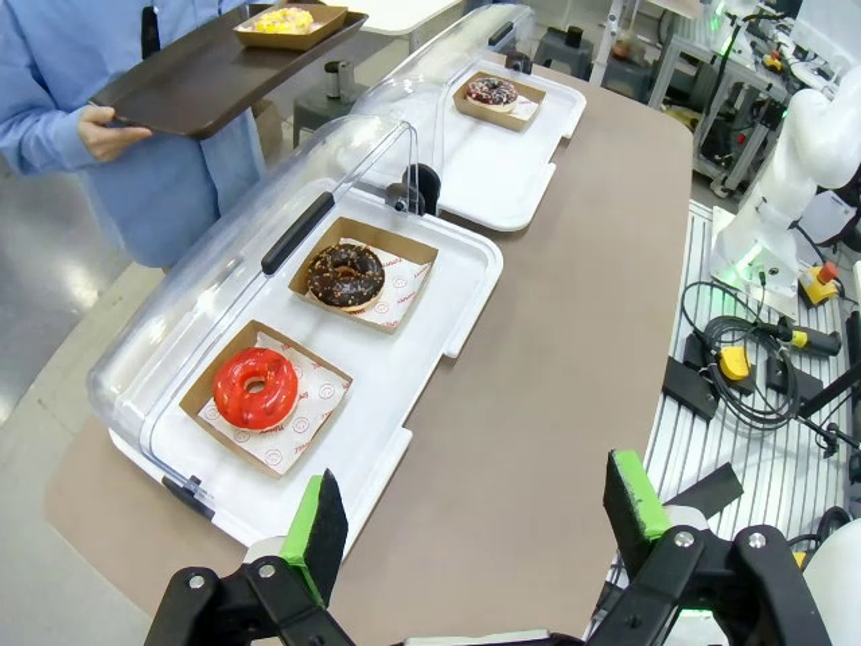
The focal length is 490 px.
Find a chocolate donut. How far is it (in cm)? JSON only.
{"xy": [345, 275], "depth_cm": 57.3}
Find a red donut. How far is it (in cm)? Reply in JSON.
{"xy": [252, 409], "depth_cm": 46.6}
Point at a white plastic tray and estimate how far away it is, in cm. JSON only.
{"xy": [363, 443], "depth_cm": 48.8}
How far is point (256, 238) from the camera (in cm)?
38.6
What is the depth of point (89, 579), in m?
1.076
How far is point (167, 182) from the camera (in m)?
0.635
